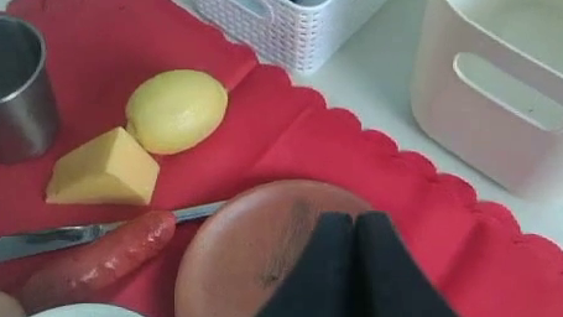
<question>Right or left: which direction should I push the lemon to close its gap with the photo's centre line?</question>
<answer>Right</answer>
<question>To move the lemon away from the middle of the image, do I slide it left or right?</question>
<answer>Left</answer>
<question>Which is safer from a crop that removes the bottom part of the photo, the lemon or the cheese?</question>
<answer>The lemon</answer>
